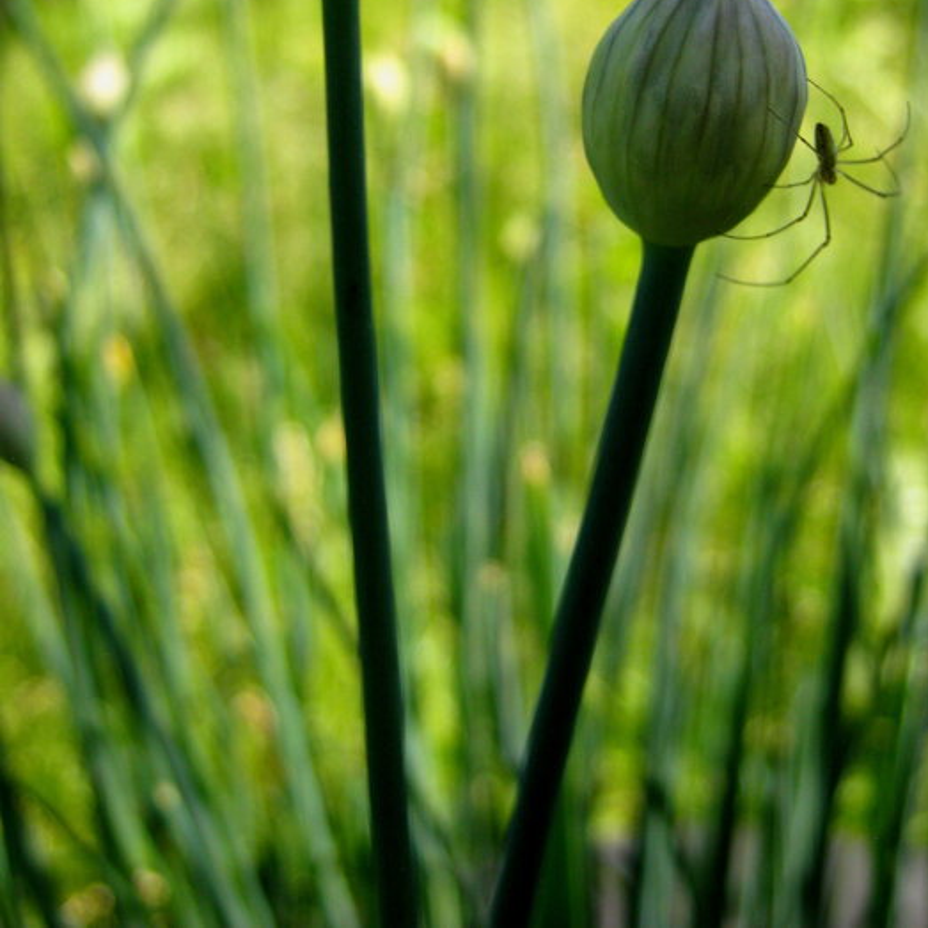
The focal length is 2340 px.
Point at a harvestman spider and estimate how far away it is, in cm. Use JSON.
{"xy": [824, 181], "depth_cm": 14.3}
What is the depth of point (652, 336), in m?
0.12
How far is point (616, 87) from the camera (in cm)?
12.0
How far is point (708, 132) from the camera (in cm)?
11.8
